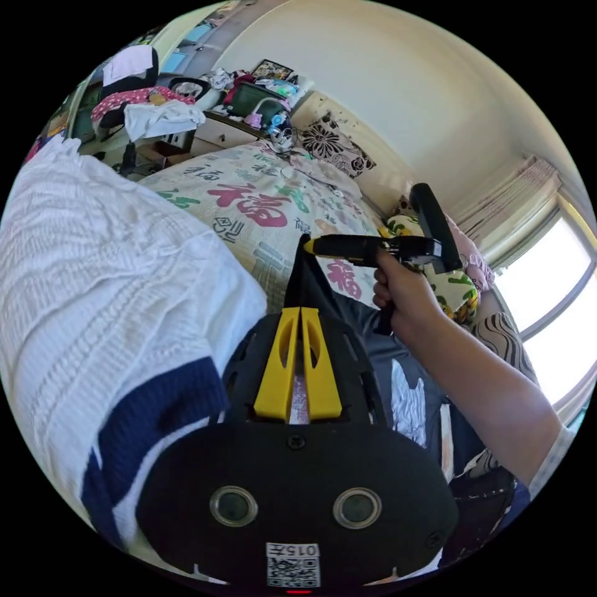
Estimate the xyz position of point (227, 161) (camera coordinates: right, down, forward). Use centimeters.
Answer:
(-25.8, -50.6, 46.0)

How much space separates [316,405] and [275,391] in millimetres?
18

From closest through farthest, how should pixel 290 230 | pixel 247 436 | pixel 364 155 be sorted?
pixel 247 436 < pixel 290 230 < pixel 364 155

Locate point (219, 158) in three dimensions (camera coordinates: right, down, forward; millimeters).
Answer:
(-285, -507, 440)

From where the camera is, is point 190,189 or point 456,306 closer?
point 190,189

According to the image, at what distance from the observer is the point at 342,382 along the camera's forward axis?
71 mm

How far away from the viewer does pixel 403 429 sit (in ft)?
0.972

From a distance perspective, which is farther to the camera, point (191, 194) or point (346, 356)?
point (191, 194)

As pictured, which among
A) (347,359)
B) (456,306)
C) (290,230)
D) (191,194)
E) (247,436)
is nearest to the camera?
(247,436)

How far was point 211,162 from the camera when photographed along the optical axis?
405 mm

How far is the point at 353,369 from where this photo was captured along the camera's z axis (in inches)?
3.03

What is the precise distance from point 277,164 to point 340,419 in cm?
96.0

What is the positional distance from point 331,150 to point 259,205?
3.834 ft

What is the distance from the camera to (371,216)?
119.6 cm

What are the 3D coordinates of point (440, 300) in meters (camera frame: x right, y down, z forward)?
(0.869, -0.032, 0.889)

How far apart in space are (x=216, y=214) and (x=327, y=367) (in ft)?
1.158

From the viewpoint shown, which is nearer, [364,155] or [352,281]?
[352,281]

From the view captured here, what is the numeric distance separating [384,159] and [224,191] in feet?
5.588

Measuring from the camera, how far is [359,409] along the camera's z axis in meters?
0.060

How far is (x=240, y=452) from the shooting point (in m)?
0.041

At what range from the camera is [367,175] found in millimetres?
1313

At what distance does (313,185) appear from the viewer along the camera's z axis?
810mm

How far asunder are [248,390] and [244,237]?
0.299 meters
